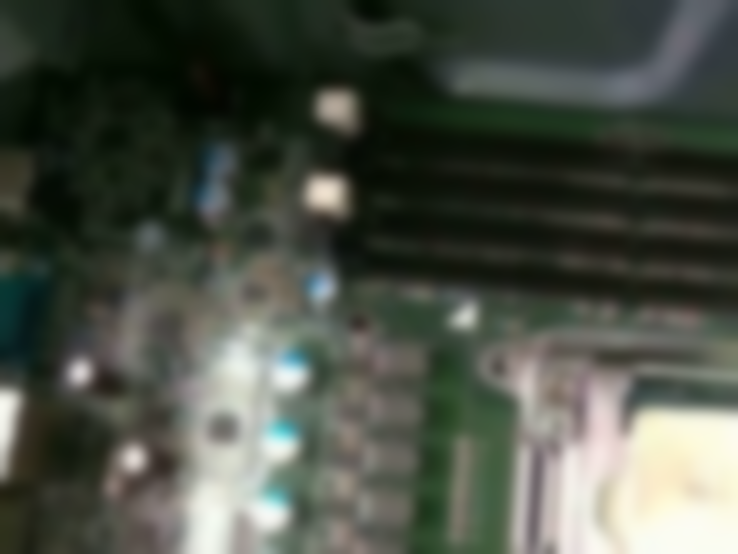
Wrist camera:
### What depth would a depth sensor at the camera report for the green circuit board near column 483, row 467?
Approx. 17.1 centimeters.

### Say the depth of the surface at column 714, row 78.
Approx. 17.5 centimeters.

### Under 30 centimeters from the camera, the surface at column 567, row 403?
Yes.

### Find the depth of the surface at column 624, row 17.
Approx. 16.5 centimeters.

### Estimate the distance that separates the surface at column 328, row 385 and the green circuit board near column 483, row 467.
Approx. 3.8 centimeters.

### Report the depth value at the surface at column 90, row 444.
Approx. 17.8 centimeters.

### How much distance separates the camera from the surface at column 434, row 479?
Approx. 17.1 centimeters.

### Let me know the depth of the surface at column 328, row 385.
Approx. 17.8 centimeters.

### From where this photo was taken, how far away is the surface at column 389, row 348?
Approx. 17.3 centimeters.

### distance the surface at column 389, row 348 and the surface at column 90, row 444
Approx. 6.8 centimeters.

